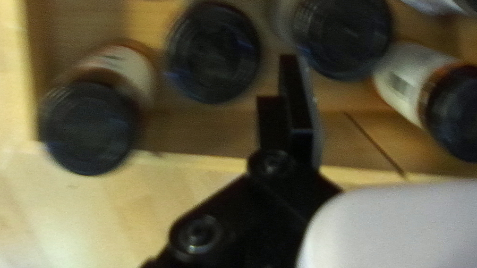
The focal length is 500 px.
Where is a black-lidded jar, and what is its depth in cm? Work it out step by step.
Position in the image: (213, 37)
Edge pixels: (208, 103), (219, 1)
Size in the image = √((219 - 208)² + (103 - 1)²) = 103 px
Physical size ≈ 4.5 cm
Distance from the camera = focal length · physical size / size in the image = 500 · 4.5 / 103 = 21.8 cm
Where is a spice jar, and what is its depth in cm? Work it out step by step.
Position in the image: (456, 99)
Edge pixels: (425, 129), (475, 65)
Size in the image = √((475 - 425)² + (129 - 65)²) = 81 px
Physical size ≈ 3.9 cm
Distance from the camera = focal length · physical size / size in the image = 500 · 3.9 / 81 = 24.1 cm
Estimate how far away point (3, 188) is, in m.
0.337
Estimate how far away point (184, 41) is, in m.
0.211
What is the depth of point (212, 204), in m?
0.112
